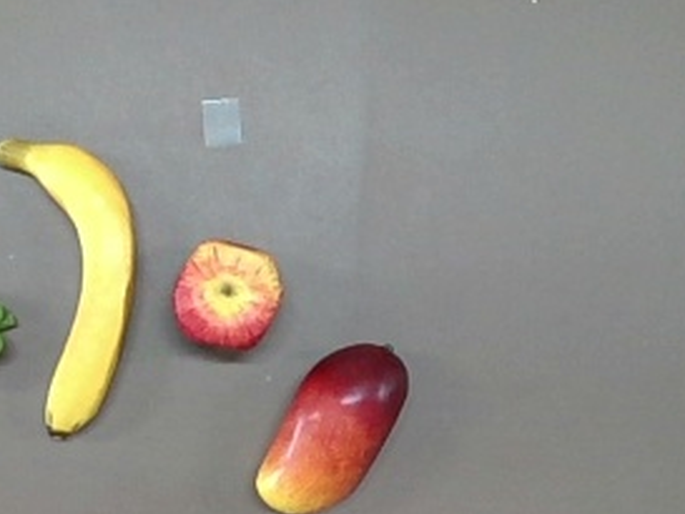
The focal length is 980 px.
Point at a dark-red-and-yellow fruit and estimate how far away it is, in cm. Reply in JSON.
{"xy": [345, 407], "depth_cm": 58.6}
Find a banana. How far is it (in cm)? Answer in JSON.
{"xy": [74, 176], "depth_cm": 60.3}
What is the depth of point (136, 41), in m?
0.625
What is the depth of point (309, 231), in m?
0.634
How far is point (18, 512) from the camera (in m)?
0.645
